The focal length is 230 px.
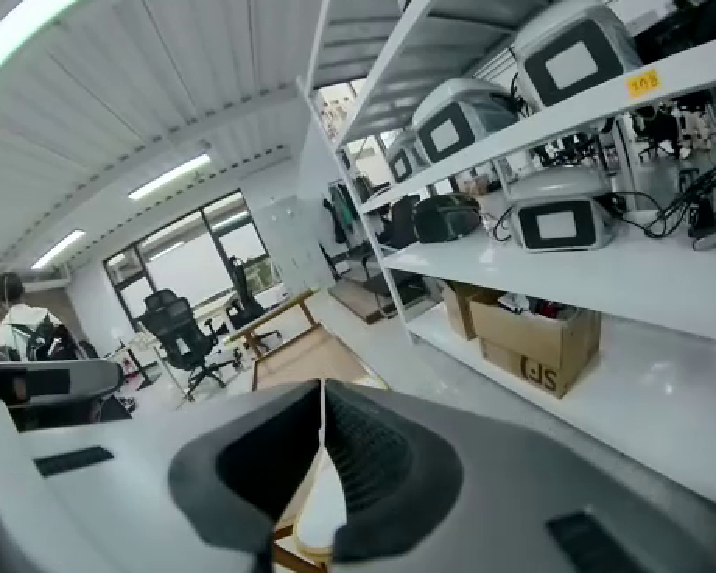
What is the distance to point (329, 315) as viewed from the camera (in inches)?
117.77

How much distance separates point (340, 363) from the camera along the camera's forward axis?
567mm

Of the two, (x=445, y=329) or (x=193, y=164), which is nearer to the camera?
(x=445, y=329)

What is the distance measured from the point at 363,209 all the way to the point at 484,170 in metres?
5.848

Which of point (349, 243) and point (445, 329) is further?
point (349, 243)

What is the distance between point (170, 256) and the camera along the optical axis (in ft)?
12.114

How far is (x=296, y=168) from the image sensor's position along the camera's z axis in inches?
164.89

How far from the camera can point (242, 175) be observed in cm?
386.1

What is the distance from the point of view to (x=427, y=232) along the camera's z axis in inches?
54.36

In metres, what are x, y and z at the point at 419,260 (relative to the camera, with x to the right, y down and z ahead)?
(0.322, -0.131, 1.223)

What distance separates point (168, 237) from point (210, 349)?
310.9 cm

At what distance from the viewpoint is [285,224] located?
3934 millimetres

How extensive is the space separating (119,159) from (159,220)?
1974 millimetres

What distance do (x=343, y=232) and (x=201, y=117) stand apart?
9.995 ft

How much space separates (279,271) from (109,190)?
3.013 m

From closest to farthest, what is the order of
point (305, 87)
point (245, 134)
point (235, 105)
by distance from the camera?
point (305, 87)
point (235, 105)
point (245, 134)

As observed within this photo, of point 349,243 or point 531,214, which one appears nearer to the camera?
point 531,214

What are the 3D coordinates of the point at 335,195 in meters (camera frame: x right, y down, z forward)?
(-0.398, -1.703, 4.191)

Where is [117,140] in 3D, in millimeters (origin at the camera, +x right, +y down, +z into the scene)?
(-2509, -1536, 1449)

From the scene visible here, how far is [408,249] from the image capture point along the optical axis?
1.475m

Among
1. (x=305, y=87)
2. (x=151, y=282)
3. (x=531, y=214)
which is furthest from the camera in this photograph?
(x=151, y=282)

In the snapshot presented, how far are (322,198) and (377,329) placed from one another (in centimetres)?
317.1

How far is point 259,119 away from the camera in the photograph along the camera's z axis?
2.689m
